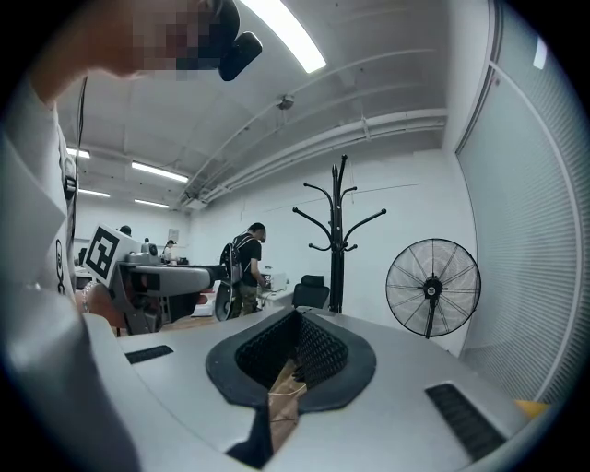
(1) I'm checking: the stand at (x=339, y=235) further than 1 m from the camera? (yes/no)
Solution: no
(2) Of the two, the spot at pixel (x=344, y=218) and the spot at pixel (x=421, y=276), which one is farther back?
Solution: the spot at pixel (x=344, y=218)
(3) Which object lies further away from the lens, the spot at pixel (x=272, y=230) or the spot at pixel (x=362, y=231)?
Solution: the spot at pixel (x=272, y=230)
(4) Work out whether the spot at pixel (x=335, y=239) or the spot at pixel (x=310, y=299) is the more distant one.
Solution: the spot at pixel (x=310, y=299)
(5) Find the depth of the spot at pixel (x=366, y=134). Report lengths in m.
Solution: about 1.31 m
